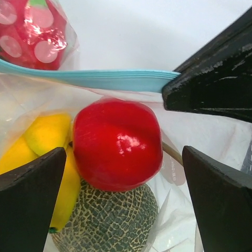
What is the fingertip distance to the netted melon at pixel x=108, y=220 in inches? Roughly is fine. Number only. 3
